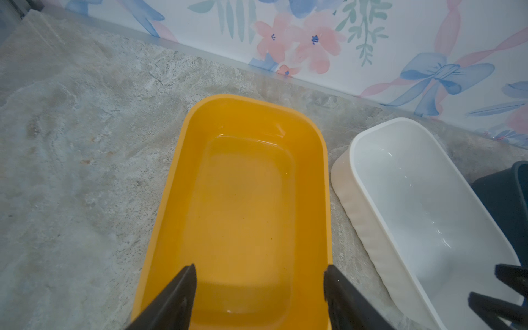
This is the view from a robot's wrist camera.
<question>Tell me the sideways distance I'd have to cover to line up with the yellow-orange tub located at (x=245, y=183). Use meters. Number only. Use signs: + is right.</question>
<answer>-0.017</answer>
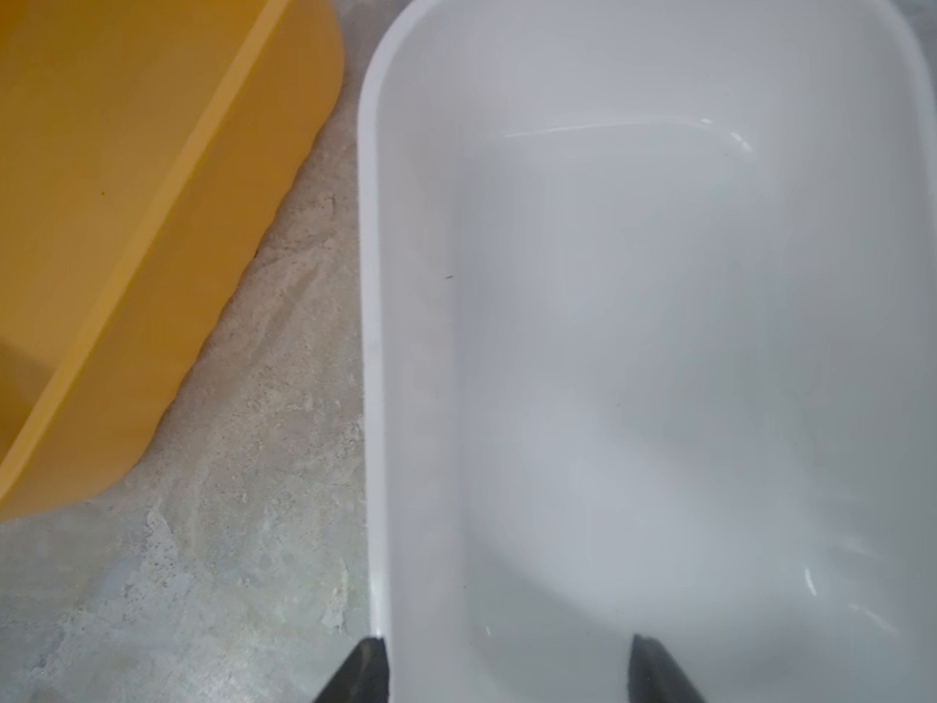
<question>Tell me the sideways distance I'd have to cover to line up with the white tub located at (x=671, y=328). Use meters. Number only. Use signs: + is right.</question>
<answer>0.067</answer>
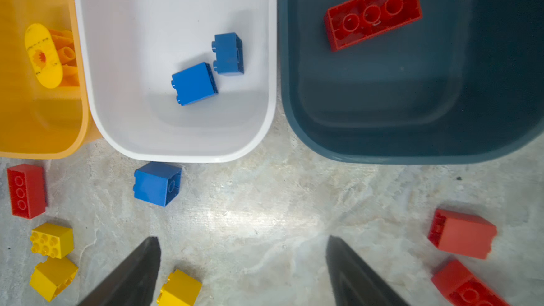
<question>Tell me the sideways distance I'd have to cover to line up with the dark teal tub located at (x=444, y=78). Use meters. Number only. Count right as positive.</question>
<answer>0.177</answer>
